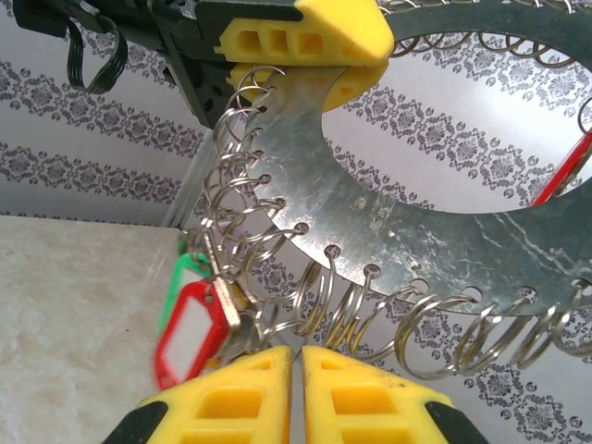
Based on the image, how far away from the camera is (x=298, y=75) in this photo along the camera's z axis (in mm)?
140

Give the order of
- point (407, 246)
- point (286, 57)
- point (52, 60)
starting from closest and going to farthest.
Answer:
point (407, 246) < point (286, 57) < point (52, 60)

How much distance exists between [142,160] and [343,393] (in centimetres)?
83.5

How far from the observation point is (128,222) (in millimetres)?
868

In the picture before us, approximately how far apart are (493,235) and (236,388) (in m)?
0.069

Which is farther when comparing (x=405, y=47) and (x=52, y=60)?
(x=52, y=60)

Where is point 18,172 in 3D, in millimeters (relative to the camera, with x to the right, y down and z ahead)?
(-502, -97, 652)

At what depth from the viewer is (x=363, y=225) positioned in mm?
96

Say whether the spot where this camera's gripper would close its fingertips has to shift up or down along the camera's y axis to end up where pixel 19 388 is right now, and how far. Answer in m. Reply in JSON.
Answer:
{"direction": "down", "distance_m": 0.139}

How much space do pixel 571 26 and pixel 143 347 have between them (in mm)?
562

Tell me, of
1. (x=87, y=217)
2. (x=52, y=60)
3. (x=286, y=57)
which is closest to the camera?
(x=286, y=57)

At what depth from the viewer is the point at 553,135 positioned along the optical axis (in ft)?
1.697

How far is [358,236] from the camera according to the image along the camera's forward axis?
0.095 m

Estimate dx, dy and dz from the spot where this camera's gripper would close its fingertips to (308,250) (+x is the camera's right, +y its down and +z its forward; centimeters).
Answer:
(0.3, -2.9, 0.3)

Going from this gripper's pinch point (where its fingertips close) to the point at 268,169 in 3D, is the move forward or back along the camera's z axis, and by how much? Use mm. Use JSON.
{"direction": "forward", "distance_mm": 19}

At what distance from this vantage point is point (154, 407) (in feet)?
0.208

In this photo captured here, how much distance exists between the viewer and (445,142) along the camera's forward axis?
0.602m

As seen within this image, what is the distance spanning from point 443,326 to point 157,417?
0.596 m

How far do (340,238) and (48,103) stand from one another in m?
0.720

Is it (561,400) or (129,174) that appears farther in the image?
(129,174)

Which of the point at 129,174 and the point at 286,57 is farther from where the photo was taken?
the point at 129,174

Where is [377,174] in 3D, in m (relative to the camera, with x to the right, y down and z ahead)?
(0.149, -0.094, 0.667)

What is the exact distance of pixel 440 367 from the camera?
1.893 feet

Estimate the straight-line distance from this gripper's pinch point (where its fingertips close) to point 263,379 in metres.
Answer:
0.023

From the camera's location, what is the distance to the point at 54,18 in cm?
19.3

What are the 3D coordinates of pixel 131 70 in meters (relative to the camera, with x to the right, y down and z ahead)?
(-0.311, -0.294, 0.683)
